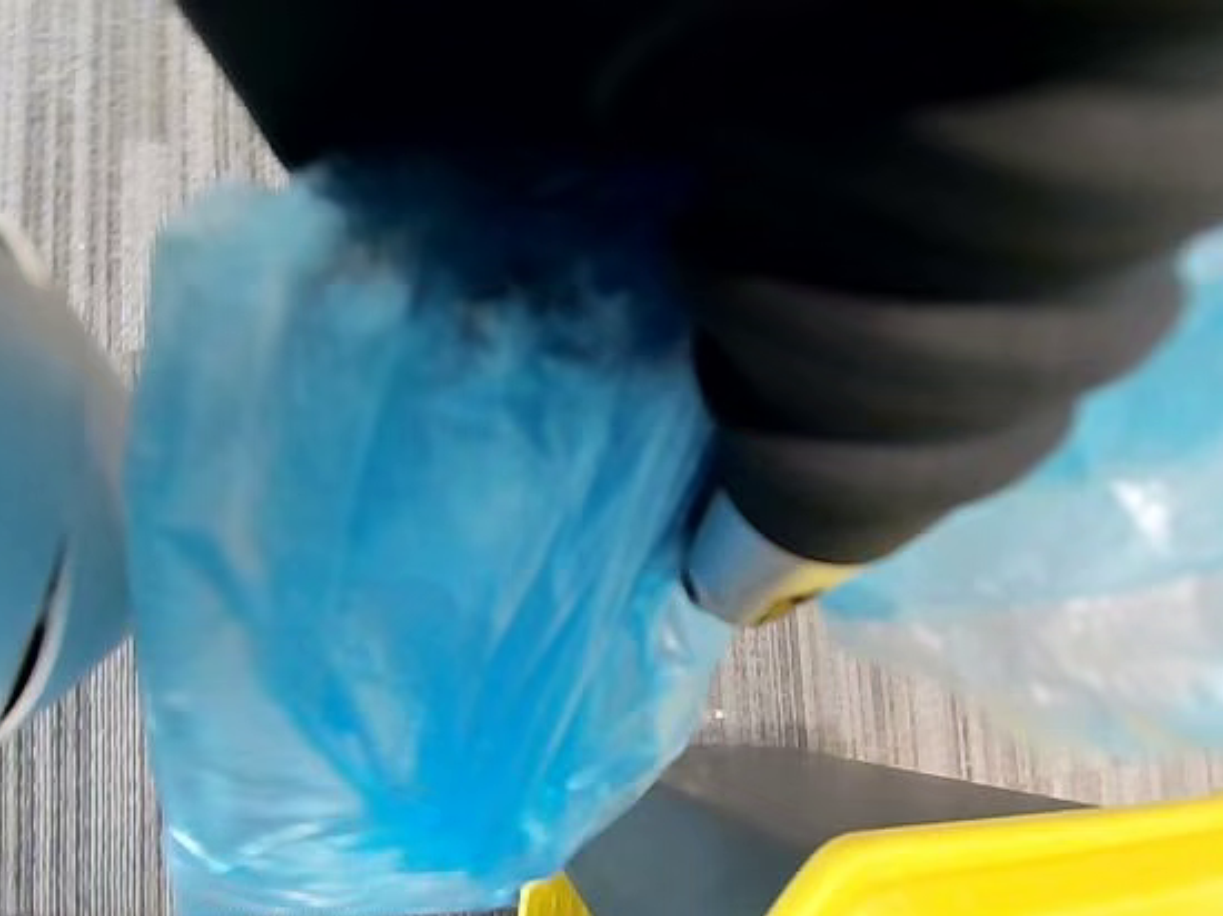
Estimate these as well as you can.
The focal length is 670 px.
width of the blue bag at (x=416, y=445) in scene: 0.080 m
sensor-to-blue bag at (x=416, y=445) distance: 0.091 m
